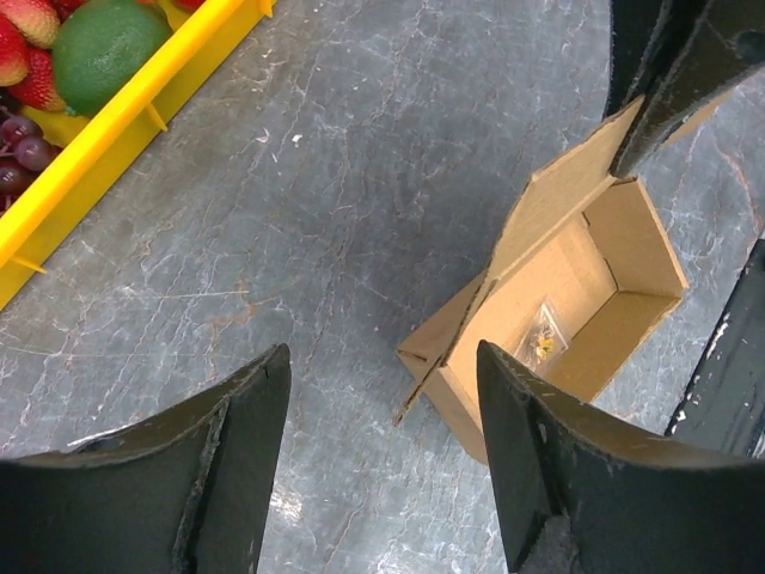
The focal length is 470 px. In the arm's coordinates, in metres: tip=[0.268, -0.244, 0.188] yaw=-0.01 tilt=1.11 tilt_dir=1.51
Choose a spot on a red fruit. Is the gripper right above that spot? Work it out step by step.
Red fruit: at (36, 90)
Spot straight below the gripper: (359, 377)
Error right in the image ≈ -0.212 m
Error up in the image ≈ 0.179 m
Image right, in the arm's axes = (cos(yaw), sin(yaw)) = (cos(-0.01), sin(-0.01)) = (1.000, -0.010)
Image up, in the arm's axes = (-sin(yaw), cos(yaw)) = (0.010, 1.000)
Move = error right * image right + error up * image up = -0.212 * (1.000, -0.010) + 0.179 * (0.010, 1.000) = (-0.210, 0.181) m
New position = tip + move = (0.268, -0.244) + (-0.210, 0.181) = (0.058, -0.063) m
Distance to move = sqrt((-0.210)^2 + 0.181^2) = 0.277 m
Lined up (within 0.02 m)? 0.277 >= 0.02, so no
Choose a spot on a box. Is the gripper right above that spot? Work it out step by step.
Box: at (582, 245)
Spot straight below the gripper: (359, 377)
Error right in the image ≈ 0.165 m
Error up in the image ≈ 0.096 m
Image right, in the arm's axes = (cos(yaw), sin(yaw)) = (cos(-0.01), sin(-0.01)) = (1.000, -0.010)
Image up, in the arm's axes = (-sin(yaw), cos(yaw)) = (0.010, 1.000)
Move = error right * image right + error up * image up = 0.165 * (1.000, -0.010) + 0.096 * (0.010, 1.000) = (0.166, 0.094) m
New position = tip + move = (0.268, -0.244) + (0.166, 0.094) = (0.434, -0.150) m
Distance to move = sqrt(0.166^2 + 0.094^2) = 0.191 m
Lined up (within 0.02 m)? 0.191 >= 0.02, so no
